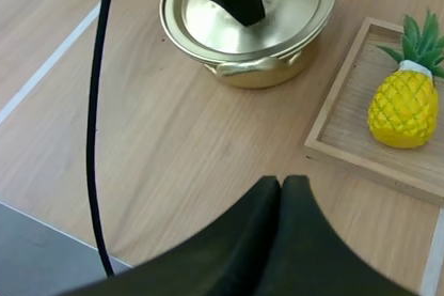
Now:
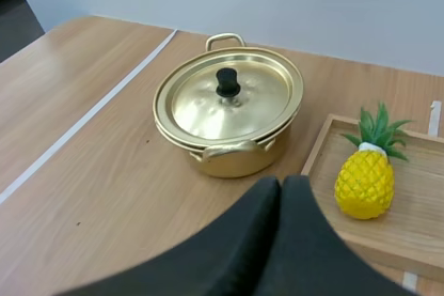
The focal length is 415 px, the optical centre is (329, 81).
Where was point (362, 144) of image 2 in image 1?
[404, 62]
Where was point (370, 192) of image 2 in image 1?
[410, 125]
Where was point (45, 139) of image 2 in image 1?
[56, 33]
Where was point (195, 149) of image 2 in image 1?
[209, 63]
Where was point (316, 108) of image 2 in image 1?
[351, 8]
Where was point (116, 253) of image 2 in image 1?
[135, 165]
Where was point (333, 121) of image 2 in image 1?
[371, 26]
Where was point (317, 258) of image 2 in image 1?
on the gripper
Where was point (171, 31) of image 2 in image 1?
out of view
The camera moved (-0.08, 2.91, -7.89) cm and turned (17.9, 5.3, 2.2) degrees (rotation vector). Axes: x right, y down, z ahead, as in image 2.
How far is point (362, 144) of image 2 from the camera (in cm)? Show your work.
Match in image 1: (404, 62)
Lens distortion: small
Corrected for the turn = (404, 62) rotated by (-17.9, -5.3, -2.2) degrees = (368, 192)
Shift in y = 192 − 144 = 48 px
Pixels from centre = 192 − 81 = 111 px
Depth = (focal length × move down − pixels from centre × move ahead) ÷ shift = (415 × 2.91 − 111 × (-7.89)) ÷ 48 = (1207.65 − (-875.79)) ÷ 48 = 2083.44 ÷ 48 = 43.4 cm
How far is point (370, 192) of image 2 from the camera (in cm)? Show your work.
Match in image 1: (410, 125)
Lens distortion: small
Corrected for the turn = (410, 125) rotated by (-17.9, -5.3, -2.2) degrees = (380, 261)
Shift in y = 261 − 192 = 69 px
Pixels from centre = 261 − 81 = 180 px
Depth = (focal length × move down − pixels from centre × move ahead) ÷ shift = (415 × 2.91 − 180 × (-7.89)) ÷ 69 = (1207.65 − (-1420.2)) ÷ 69 = 2627.85 ÷ 69 = 38.1 cm
